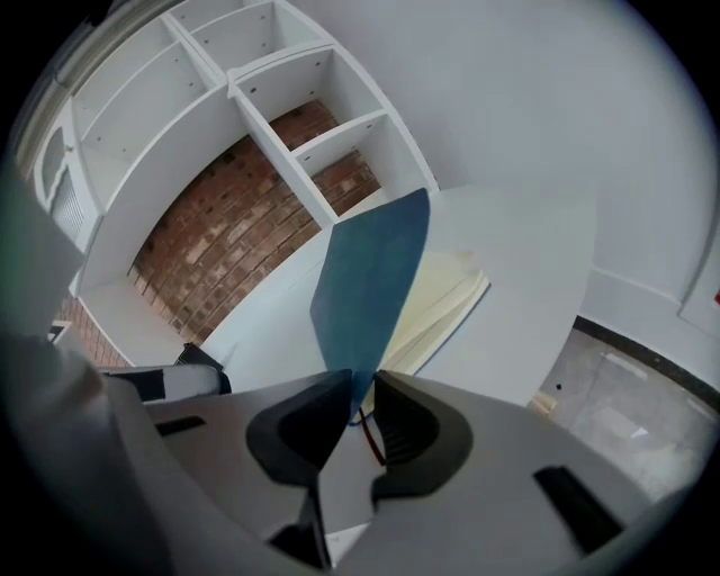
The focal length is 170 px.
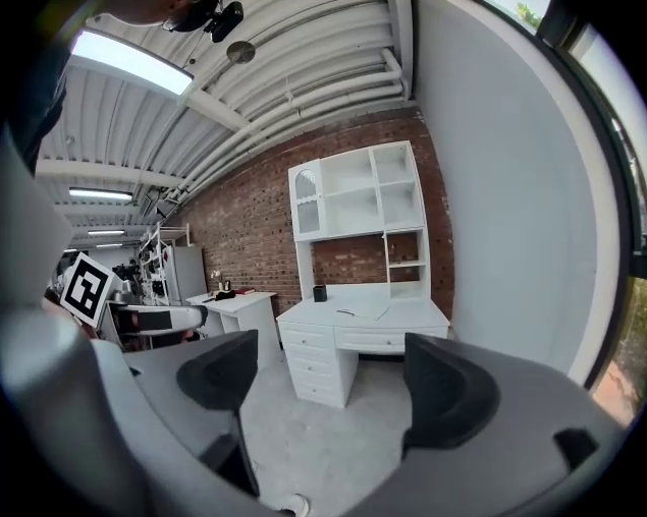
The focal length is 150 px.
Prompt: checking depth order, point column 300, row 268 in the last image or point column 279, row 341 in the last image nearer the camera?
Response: Point column 300, row 268 in the last image, it seems.

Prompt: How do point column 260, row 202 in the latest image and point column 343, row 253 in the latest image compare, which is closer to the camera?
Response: Point column 343, row 253 in the latest image, it seems.

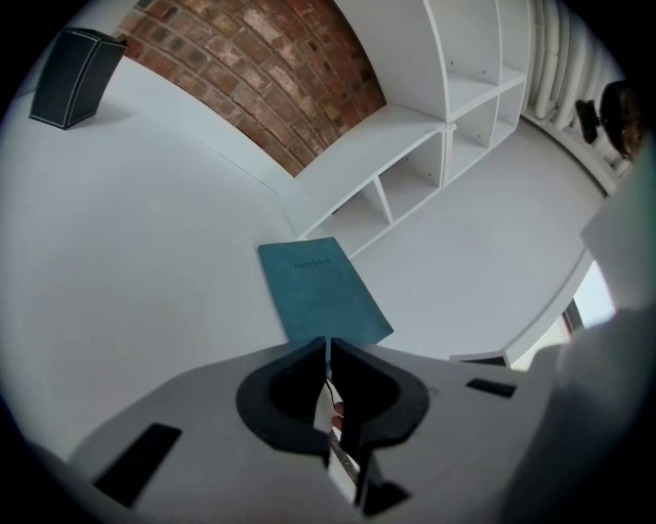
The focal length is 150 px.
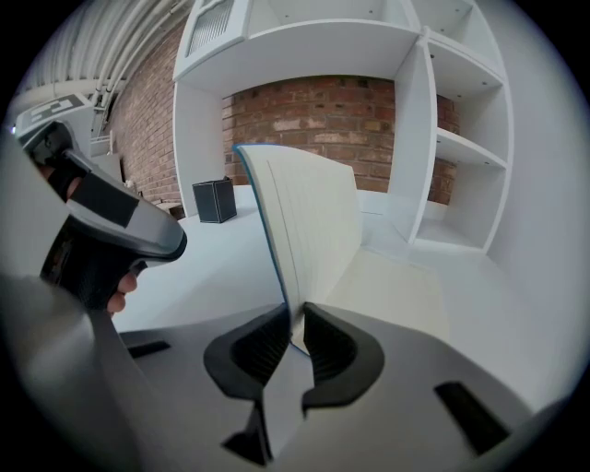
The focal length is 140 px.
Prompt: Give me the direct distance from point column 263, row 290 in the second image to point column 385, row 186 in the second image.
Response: That's roughly 69.1 inches.

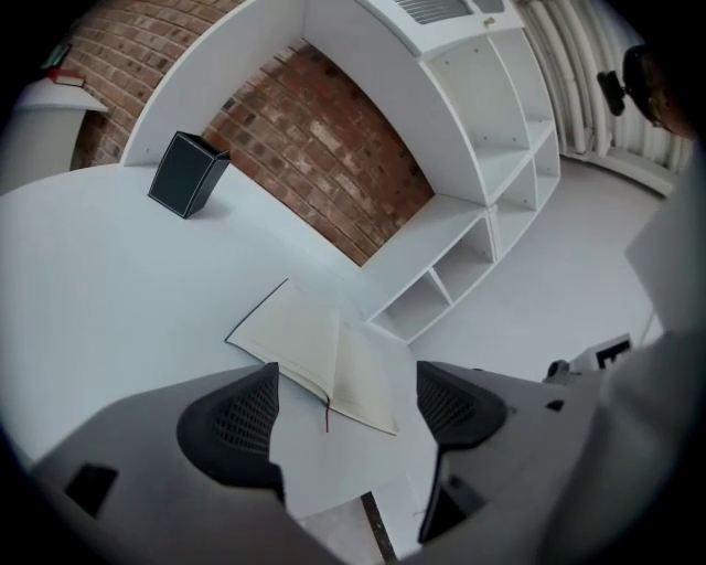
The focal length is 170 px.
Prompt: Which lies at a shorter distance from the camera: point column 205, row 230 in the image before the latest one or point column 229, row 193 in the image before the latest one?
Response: Point column 205, row 230 in the image before the latest one is closer to the camera.

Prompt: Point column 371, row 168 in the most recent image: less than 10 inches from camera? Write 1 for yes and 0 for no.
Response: 0

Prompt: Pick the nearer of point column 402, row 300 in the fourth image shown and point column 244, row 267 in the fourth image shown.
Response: Point column 402, row 300 in the fourth image shown is in front.

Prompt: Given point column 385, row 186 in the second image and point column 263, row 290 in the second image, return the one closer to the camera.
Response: Point column 385, row 186 in the second image is in front.

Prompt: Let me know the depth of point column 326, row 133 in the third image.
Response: Its depth is about 18.2 inches.

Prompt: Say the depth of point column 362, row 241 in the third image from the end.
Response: The camera is 23.5 inches from point column 362, row 241 in the third image from the end.

